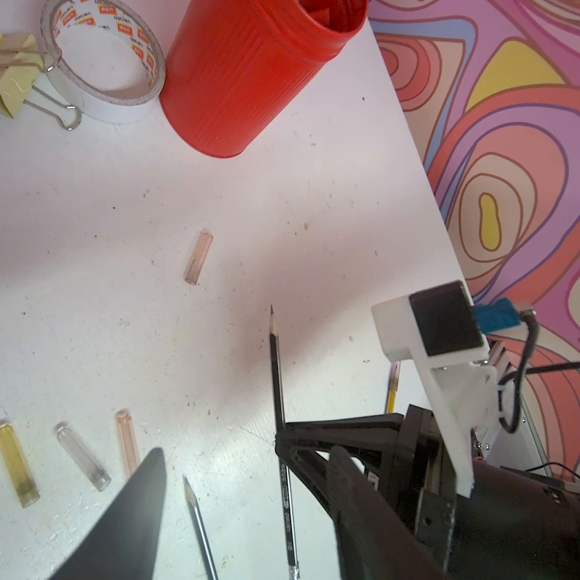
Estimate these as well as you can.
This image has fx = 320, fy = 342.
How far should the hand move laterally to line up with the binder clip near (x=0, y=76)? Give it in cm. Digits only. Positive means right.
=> -16.1
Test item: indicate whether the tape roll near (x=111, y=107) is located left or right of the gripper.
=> left
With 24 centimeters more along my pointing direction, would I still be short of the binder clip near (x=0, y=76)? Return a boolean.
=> False
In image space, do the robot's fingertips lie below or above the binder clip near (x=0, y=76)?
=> Below
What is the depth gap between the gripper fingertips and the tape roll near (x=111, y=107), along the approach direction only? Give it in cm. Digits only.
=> 22.4
